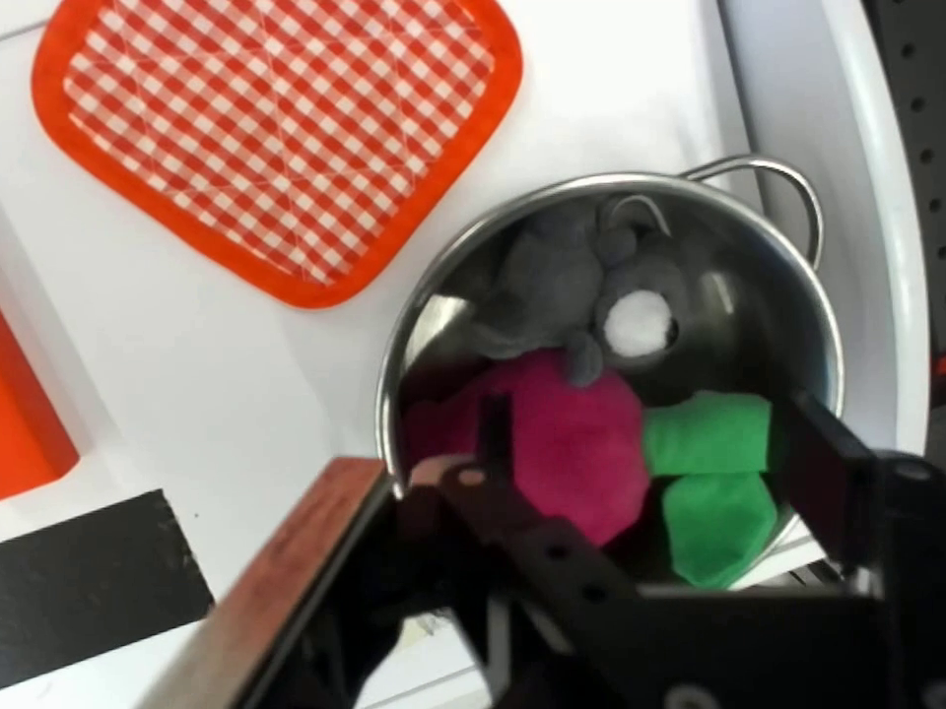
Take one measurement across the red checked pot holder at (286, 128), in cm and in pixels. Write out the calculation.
Physical size ≈ 11.5 cm
Edges: (66, 154), (476, 154)
Size in pixels = 476 − 66 = 410 px
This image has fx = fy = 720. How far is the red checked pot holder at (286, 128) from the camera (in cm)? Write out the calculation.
Distance from the camera = focal length × physical size ÷ size in pixels = 720 × 11.5 ÷ 410 = 20.2 cm
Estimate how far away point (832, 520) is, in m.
0.14
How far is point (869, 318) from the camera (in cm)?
20.3
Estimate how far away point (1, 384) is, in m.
0.21
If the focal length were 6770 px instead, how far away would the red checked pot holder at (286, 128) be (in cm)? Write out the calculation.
Distance from the camera = focal length × physical size ÷ size in pixels = 6770 × 11.5 ÷ 410 = 189.9 cm
